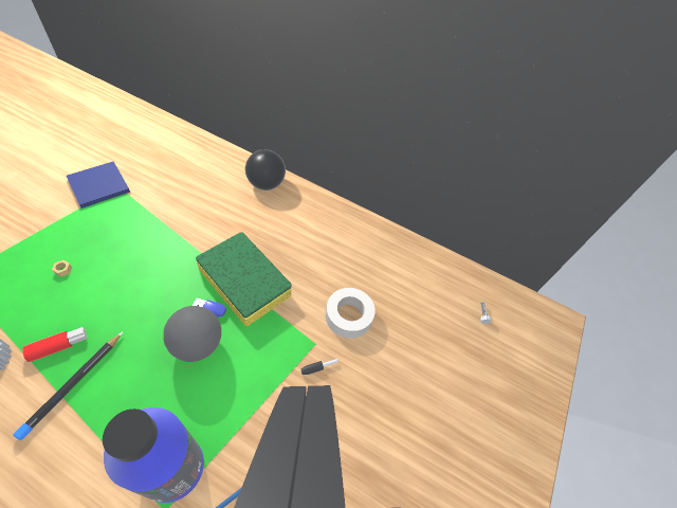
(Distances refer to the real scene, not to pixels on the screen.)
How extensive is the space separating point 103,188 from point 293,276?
29.0 centimetres

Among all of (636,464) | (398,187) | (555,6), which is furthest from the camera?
(636,464)

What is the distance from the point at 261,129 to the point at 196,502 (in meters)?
0.750

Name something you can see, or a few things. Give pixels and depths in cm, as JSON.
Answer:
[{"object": "plug", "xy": [316, 366], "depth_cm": 42.8}, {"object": "sponge", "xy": [244, 277], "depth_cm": 46.4}, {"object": "pencil", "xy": [65, 389], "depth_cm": 38.7}, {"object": "bottle", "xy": [151, 454], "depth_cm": 27.1}, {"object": "ball", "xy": [191, 333], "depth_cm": 38.8}]

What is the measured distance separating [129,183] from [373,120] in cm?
42.8

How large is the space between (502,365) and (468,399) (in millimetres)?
64

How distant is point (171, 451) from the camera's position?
0.284 metres

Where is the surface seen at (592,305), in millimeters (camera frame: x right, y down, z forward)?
(936, 189, 1479)

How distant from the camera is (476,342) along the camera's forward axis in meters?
0.478

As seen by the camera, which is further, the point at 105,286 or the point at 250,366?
the point at 105,286

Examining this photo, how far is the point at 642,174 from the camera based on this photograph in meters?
0.578

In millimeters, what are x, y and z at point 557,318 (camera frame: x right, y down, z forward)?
(279, 81, 512)

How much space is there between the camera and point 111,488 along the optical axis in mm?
352

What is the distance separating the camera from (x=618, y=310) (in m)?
1.478

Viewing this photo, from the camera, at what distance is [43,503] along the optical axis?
341 millimetres

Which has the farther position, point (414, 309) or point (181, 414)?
point (414, 309)

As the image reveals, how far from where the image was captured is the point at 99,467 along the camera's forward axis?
36.1cm

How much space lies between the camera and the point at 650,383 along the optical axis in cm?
131.6
